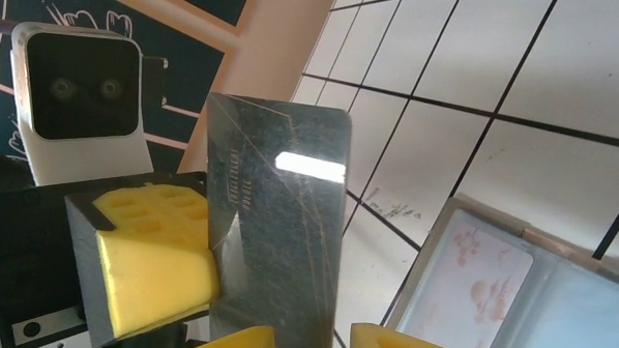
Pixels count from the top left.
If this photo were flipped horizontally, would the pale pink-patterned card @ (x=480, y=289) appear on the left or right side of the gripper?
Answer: left
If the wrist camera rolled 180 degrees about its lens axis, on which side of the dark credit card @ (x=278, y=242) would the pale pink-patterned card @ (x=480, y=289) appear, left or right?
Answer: left
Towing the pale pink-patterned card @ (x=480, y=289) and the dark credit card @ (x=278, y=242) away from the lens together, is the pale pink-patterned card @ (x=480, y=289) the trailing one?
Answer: no
